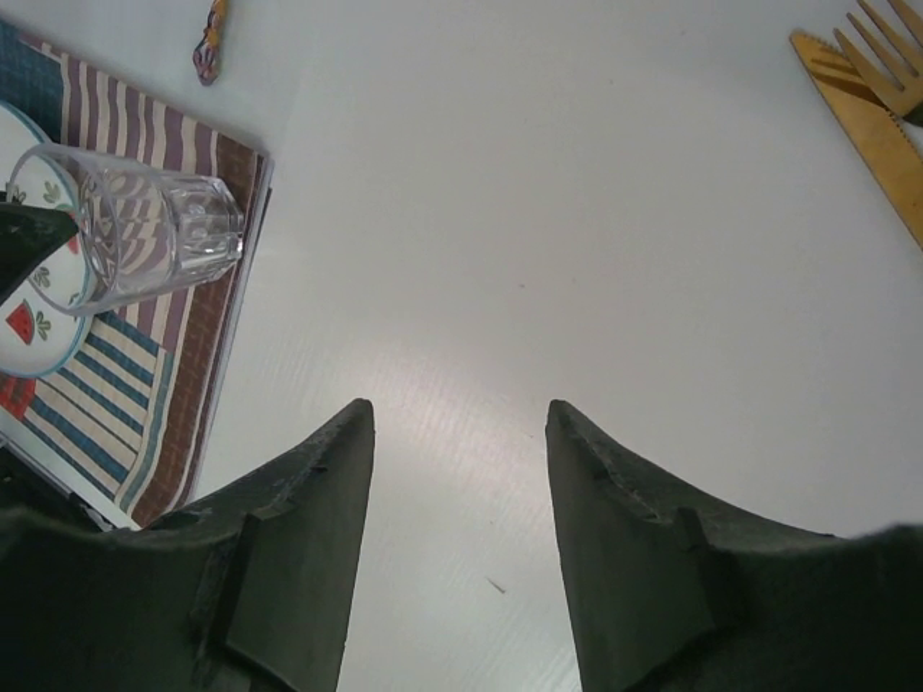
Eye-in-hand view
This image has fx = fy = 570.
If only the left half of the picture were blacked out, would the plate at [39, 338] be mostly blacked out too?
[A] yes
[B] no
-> A
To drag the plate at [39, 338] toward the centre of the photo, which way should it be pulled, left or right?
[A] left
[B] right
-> B
